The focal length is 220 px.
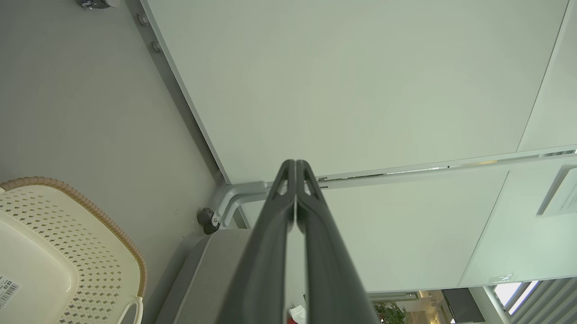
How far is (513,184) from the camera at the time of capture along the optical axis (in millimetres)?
872

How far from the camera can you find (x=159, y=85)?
72.0 cm

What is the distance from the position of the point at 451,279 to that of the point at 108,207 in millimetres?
1746

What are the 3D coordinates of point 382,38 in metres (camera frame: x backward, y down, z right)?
(-0.608, -0.327, 0.260)

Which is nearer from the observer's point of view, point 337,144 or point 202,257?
point 202,257

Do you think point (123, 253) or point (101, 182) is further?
point (101, 182)

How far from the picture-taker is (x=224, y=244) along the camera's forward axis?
2.217 ft

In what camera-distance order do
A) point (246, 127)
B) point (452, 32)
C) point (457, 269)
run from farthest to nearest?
1. point (457, 269)
2. point (246, 127)
3. point (452, 32)

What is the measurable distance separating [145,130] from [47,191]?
37.4 centimetres

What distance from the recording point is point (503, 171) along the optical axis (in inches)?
33.00

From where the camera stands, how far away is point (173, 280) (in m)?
0.672

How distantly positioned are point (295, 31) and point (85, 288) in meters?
0.766

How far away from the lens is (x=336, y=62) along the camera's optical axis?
65.6cm

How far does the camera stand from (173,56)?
67.6cm

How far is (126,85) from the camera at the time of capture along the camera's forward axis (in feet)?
1.956

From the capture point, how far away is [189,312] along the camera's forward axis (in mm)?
519

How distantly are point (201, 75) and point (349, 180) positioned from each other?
2.233 feet

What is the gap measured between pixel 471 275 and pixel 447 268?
0.192 m

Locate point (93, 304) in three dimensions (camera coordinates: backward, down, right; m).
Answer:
(-0.385, 0.278, -0.363)

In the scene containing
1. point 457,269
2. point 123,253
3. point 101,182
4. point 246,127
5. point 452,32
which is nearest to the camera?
point 123,253

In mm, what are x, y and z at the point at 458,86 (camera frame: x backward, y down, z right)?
(-664, -213, 521)

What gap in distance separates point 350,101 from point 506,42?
17.54 inches
